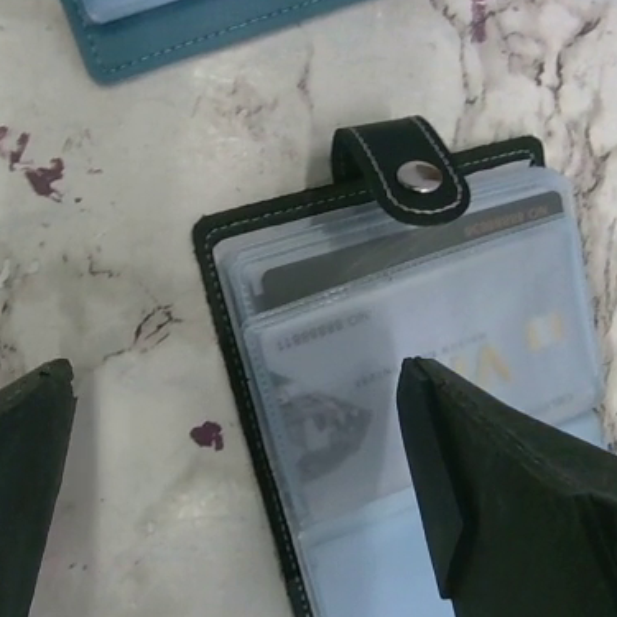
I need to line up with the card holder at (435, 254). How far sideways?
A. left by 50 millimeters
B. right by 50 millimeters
B
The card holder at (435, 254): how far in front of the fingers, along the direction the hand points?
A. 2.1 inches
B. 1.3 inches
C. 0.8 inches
B
